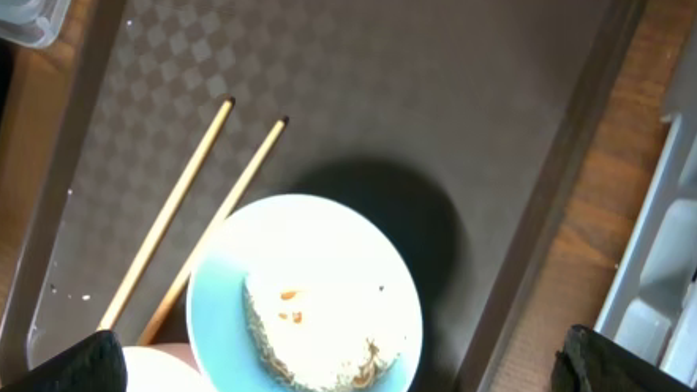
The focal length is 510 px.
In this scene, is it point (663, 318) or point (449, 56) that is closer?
point (663, 318)

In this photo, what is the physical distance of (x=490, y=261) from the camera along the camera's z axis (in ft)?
0.869

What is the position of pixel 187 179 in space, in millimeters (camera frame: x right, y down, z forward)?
(-99, -10, 311)

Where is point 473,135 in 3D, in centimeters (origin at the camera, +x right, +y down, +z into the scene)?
(6.4, -3.1, 26.6)

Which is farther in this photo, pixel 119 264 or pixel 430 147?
pixel 119 264

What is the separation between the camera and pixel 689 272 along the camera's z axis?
18.5cm

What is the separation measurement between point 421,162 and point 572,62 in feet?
0.289

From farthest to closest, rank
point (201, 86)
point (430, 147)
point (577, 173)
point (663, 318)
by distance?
1. point (201, 86)
2. point (430, 147)
3. point (577, 173)
4. point (663, 318)

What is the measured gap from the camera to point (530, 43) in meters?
0.257

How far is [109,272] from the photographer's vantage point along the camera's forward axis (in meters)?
0.331

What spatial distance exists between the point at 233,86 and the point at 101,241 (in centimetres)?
13.6

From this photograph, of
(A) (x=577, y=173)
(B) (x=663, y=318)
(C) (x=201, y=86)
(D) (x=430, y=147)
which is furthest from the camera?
(C) (x=201, y=86)

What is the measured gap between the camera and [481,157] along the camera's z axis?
26.5 centimetres

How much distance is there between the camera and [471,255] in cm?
26.7

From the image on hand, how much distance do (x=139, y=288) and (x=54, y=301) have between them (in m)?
0.071

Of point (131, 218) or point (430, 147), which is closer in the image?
point (430, 147)

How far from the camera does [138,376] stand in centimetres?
26.9

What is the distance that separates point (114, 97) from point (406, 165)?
196mm

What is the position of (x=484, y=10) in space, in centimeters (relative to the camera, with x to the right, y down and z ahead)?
(7.0, -9.5, 26.3)

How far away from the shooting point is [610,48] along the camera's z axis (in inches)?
9.72

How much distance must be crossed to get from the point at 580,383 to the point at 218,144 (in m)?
0.256

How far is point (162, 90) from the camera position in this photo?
317 millimetres

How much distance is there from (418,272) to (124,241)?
19.0 cm
